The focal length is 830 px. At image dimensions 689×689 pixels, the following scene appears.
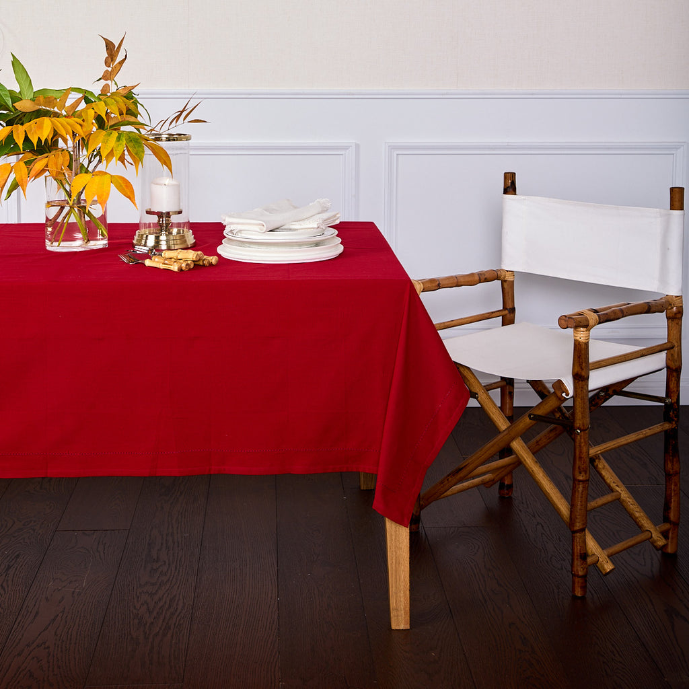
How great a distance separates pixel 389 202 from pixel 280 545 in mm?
1452

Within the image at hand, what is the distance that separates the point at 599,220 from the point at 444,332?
130 centimetres

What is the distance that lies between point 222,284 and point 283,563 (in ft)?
2.65

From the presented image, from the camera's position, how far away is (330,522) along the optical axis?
230 cm

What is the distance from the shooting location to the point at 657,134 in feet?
10.2

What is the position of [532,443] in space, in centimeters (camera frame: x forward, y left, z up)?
(217, -49, -26)

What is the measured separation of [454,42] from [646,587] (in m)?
1.98

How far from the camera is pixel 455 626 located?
1833 mm

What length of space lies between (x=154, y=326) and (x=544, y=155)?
6.44 ft

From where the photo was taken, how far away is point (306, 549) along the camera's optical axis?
7.06ft

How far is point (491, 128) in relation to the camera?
3076 millimetres

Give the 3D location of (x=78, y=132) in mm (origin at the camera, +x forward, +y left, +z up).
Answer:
(1692, 540, 431)

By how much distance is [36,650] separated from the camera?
1.74 m

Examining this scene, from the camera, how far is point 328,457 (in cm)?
172

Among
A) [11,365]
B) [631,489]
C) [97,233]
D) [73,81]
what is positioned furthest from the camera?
[73,81]

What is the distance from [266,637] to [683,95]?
2450 mm

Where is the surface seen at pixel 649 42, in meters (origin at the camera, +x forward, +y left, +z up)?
(3.04, -1.11, 1.10)

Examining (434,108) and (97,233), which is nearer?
(97,233)

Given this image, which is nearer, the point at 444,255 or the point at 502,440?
the point at 502,440

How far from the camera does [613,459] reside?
2742 millimetres

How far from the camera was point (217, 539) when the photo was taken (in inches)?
87.0

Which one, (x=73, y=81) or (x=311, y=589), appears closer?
(x=311, y=589)

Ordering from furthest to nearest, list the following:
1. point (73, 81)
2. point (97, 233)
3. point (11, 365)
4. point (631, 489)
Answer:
point (73, 81), point (631, 489), point (97, 233), point (11, 365)
